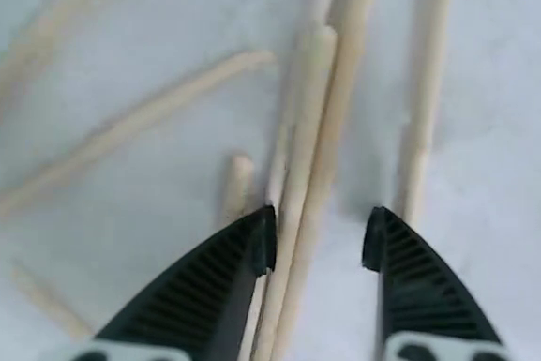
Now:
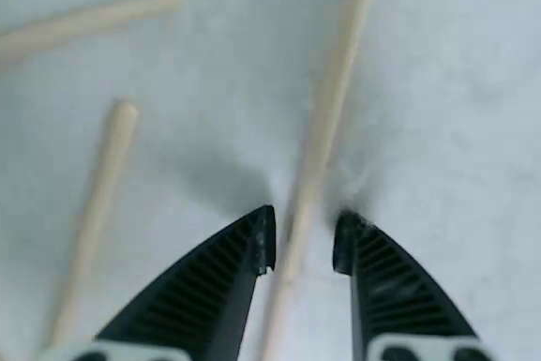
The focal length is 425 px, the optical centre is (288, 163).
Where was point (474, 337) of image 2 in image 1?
on the gripper
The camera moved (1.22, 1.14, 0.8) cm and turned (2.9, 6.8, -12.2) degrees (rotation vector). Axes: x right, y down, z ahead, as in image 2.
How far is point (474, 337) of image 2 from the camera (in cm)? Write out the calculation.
In image 1: it moves with the camera, so can't triangulate
Estimated depth ≈ 8.2 cm
